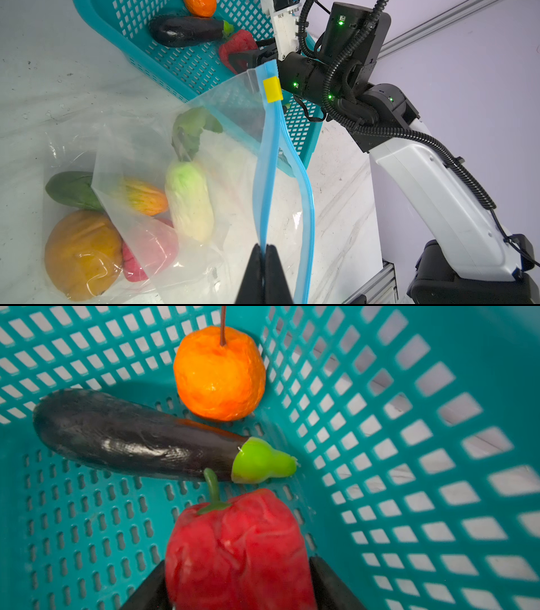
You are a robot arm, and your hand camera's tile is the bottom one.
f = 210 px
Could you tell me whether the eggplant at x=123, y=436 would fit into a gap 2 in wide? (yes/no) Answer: Yes
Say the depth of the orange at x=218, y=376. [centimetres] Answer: Its depth is about 11.9 cm.
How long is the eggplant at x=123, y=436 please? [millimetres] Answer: 140 mm, roughly.
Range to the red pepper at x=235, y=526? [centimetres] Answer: About 7.7 cm.
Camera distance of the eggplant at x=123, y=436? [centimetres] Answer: I'd say 11.6 cm.
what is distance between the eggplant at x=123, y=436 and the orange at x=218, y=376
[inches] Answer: About 2.4 in, straight-line.
